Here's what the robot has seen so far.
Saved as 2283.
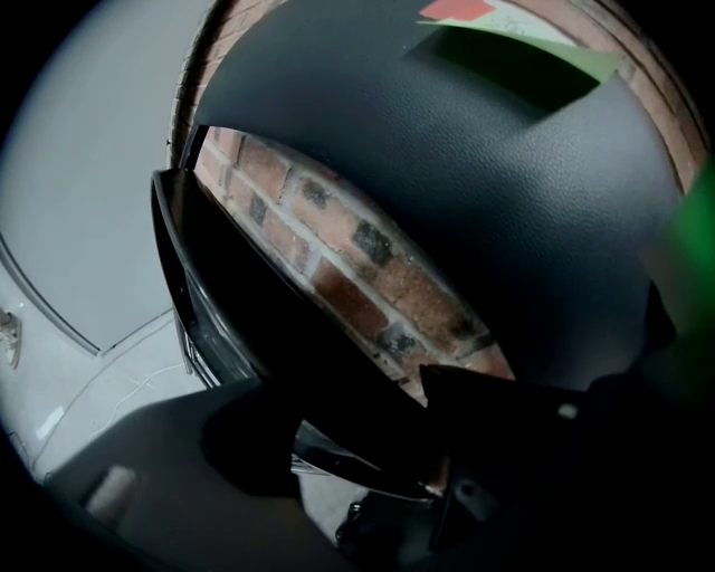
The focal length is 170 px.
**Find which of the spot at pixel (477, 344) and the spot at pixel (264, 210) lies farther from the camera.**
the spot at pixel (264, 210)

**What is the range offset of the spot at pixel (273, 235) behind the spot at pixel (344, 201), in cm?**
roughly 6.2cm

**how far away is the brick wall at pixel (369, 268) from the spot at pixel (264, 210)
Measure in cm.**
roughly 16.0cm

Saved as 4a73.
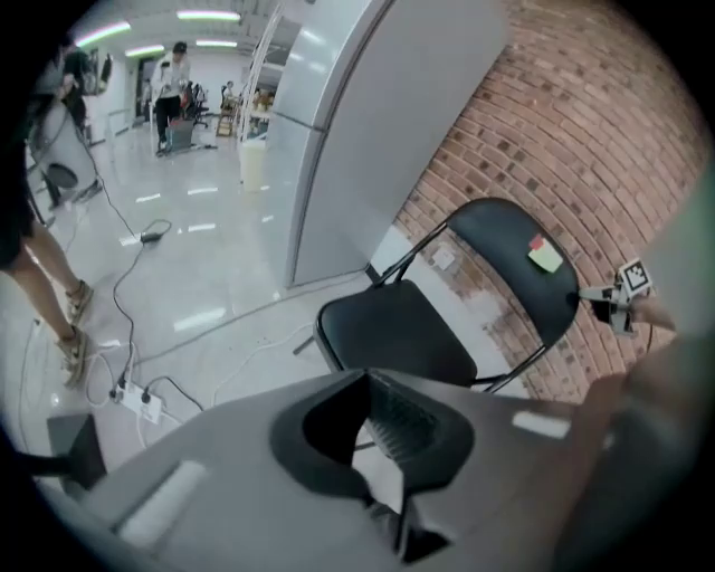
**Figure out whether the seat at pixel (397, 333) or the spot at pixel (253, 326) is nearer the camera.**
the seat at pixel (397, 333)

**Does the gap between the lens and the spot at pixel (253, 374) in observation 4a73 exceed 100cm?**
no

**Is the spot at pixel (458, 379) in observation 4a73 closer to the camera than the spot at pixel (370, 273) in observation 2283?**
no

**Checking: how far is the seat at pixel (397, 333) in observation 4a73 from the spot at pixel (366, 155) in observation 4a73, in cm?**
roughly 52.9cm

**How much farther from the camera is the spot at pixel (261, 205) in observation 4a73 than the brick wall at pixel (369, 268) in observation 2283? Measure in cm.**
59.5cm

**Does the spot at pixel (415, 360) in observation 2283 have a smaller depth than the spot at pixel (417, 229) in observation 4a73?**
yes

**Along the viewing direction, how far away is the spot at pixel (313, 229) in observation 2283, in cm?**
roughly 16.7cm

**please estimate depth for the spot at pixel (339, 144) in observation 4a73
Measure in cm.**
roughly 37.8cm

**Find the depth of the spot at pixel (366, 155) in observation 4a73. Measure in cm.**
roughly 45.0cm

